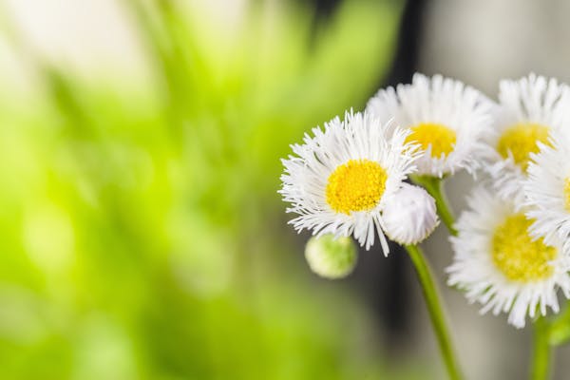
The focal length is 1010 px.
Estimate the distance that separates the yellow pollen disc at (521, 252) and pixel (394, 100). [m] A rough figure will do. Number only. -> 0.03
Given the yellow pollen disc at (521, 252) and the flower bud at (409, 215), return the one closer to the camera. -> flower bud
At what distance from the camera does the white daisy flower at (346, 178) appear, in m? A rough figure will do. Number only. -> 0.13
I need to know if the green flower bud at (331, 256) is closer than 0.26 m to the camera. -> Yes.
Could you work out the distance between the white daisy flower at (346, 178) and the green flower bud at (331, 256), in m? A rough figure will do. Number only. -> 0.03
Quick one: depth of pixel (468, 237), in m? A rough figure will do. Number only. -> 0.14
